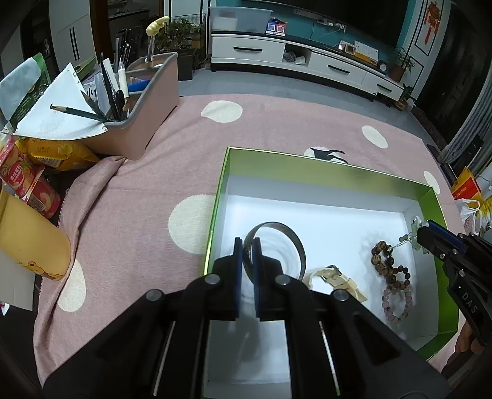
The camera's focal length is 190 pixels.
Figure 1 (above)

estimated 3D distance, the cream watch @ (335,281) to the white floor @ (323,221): 3 inches
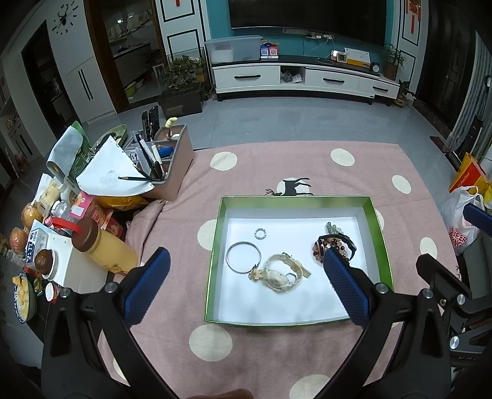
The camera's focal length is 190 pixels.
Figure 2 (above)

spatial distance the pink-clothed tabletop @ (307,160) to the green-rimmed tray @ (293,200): 8 inches
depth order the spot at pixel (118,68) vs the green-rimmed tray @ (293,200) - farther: the spot at pixel (118,68)
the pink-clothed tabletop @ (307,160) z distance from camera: 18 inches
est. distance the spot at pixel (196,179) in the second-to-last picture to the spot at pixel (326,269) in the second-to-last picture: 7 inches
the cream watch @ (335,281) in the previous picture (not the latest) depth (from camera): 6 inches
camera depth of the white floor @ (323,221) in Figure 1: 8 inches
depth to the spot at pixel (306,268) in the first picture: 7 inches
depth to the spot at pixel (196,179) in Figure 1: 9 inches
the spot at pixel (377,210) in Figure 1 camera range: 8 inches
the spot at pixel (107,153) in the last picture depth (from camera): 14 inches
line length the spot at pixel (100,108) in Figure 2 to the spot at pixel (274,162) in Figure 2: 106 inches
